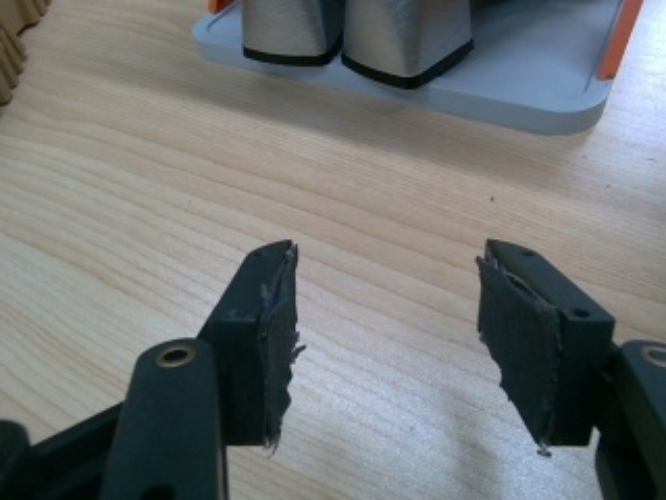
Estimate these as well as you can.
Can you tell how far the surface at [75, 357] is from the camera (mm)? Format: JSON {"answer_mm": 165}
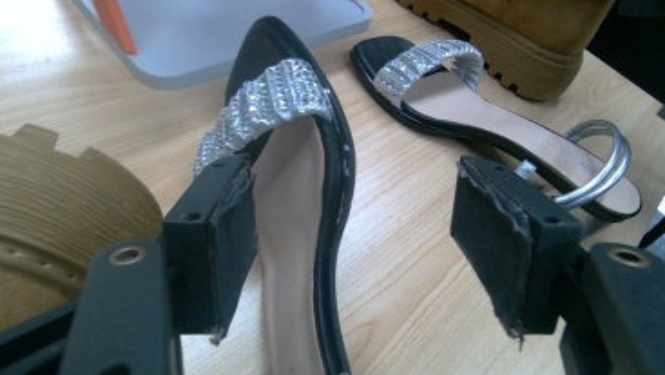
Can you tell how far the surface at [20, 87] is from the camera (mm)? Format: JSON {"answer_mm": 242}
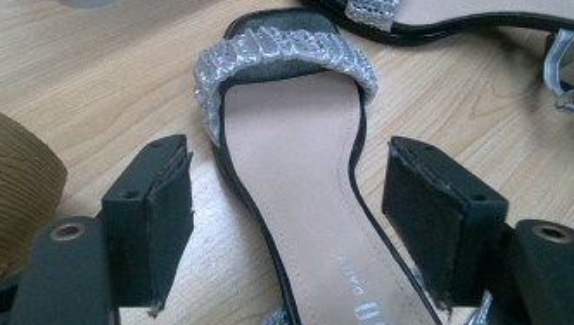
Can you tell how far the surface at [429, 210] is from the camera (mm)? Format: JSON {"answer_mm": 89}
